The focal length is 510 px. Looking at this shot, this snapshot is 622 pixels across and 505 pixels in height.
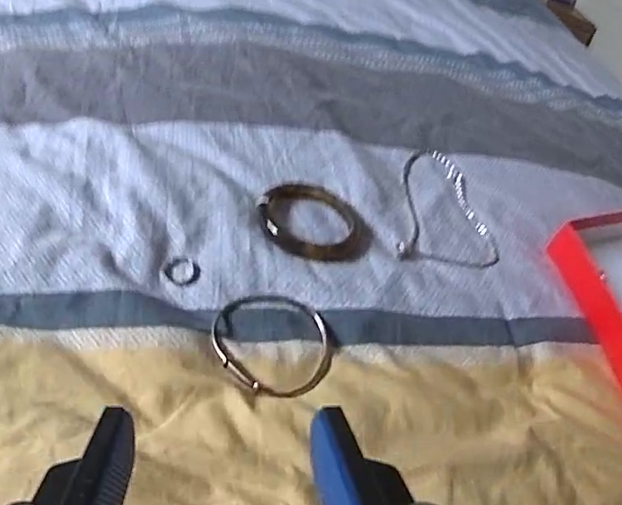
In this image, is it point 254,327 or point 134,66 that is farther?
point 134,66

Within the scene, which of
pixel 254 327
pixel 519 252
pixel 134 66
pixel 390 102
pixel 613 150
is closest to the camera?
pixel 254 327

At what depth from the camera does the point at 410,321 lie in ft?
1.09

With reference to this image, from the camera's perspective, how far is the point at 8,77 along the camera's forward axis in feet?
1.35

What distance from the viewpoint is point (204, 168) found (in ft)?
1.23

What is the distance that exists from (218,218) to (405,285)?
0.14 metres

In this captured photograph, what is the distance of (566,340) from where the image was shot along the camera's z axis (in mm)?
360

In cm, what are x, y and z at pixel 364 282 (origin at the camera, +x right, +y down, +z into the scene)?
(3.6, 2.0, 33.9)

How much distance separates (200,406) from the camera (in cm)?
25.5

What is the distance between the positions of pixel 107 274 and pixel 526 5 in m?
1.19

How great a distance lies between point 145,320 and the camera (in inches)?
10.97

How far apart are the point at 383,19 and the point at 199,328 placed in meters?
0.58

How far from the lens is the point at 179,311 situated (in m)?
0.29

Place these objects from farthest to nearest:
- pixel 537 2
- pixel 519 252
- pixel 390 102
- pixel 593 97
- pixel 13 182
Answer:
1. pixel 537 2
2. pixel 593 97
3. pixel 390 102
4. pixel 519 252
5. pixel 13 182

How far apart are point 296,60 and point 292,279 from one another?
11.47 inches

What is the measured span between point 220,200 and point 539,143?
1.268 feet

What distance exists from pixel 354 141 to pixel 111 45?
0.28 metres

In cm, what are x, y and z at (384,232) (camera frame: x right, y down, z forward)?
(5.6, -1.5, 38.2)

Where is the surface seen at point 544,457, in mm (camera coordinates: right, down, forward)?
(157, 128, 287)

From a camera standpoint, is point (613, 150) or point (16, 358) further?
point (613, 150)

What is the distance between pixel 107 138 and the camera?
368 millimetres

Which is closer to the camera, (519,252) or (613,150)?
(519,252)

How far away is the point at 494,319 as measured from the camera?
354 mm
